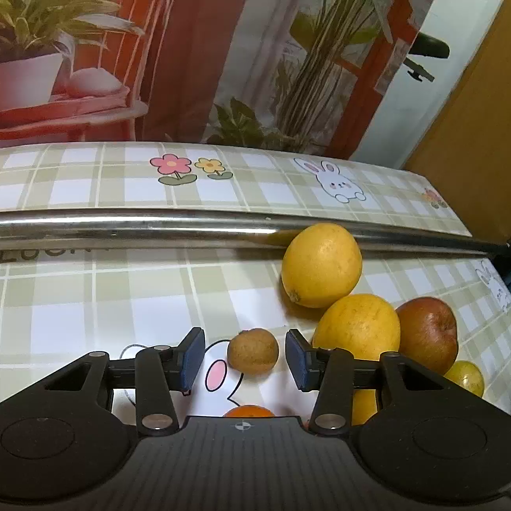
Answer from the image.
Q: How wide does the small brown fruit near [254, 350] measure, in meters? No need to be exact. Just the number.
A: 0.03
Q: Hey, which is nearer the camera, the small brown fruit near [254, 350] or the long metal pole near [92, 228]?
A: small brown fruit
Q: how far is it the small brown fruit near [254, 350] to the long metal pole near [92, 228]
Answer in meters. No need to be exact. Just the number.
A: 0.12
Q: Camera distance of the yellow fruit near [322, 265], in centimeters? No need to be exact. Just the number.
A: 17
